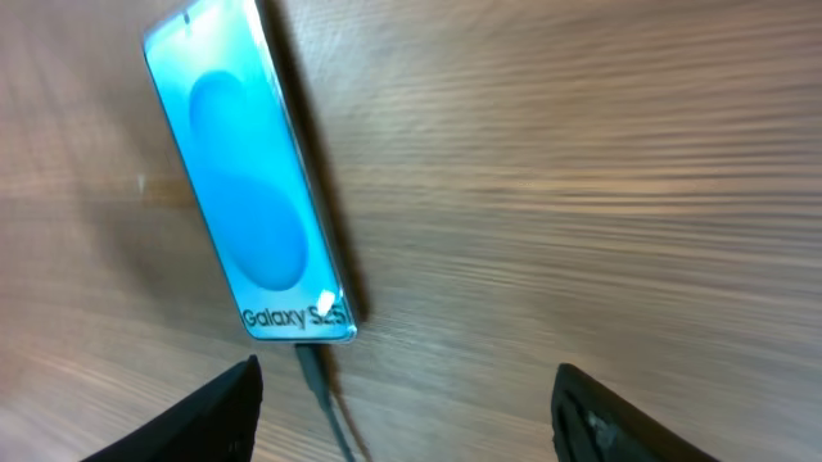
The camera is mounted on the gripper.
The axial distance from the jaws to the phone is 10.5 centimeters.
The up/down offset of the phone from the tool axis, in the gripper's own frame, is 6.3 centimeters up.
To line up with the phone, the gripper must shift left.
